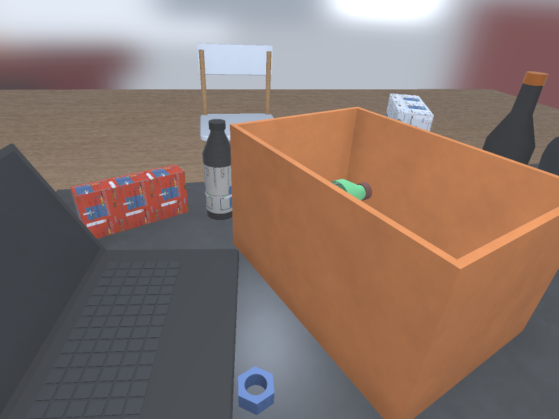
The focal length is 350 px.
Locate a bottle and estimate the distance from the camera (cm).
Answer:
[217,172], 65.0 cm

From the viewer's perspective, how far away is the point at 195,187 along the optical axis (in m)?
0.82

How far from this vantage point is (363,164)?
0.66 meters

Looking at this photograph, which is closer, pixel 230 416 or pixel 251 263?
pixel 230 416

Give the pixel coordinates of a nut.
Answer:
(253, 380)

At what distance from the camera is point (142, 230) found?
66.1 cm

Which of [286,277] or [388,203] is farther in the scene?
[388,203]

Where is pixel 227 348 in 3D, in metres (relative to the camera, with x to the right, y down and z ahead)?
(-0.064, 0.170, 0.432)

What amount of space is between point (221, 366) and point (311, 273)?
151 mm

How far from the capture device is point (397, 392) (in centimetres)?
34.7

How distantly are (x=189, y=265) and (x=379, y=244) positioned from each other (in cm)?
34.1

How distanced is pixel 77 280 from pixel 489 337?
0.54m

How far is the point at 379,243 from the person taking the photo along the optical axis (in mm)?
318

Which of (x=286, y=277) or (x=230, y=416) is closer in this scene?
(x=230, y=416)

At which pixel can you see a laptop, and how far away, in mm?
(106,317), 463 mm

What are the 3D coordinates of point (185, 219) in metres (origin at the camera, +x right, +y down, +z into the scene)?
(-0.187, 0.020, 0.699)

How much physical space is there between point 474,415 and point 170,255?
46.3 cm

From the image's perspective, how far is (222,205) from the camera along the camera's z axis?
0.69 metres

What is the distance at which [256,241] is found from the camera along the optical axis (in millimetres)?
546

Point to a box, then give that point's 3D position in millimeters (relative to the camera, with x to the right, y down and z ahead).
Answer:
(131, 200), at (-269, -17, 637)

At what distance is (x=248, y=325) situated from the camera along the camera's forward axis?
47.8 cm
